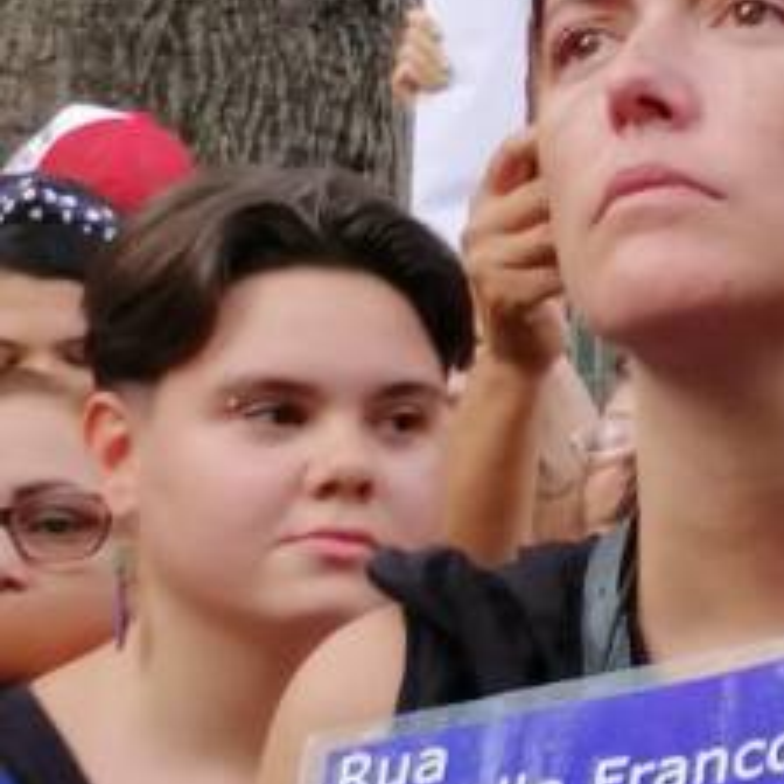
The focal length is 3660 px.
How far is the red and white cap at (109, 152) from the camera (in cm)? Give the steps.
Opposite edges: (36, 131), (185, 182)
True span ≈ 16.5 cm
Apparent span = sqrt((185 - 36)^2 + (182 - 131)^2) = 157 px
Distance = focal length * true span / apparent span = 3660 * 16.5 / 157 = 384.6 cm
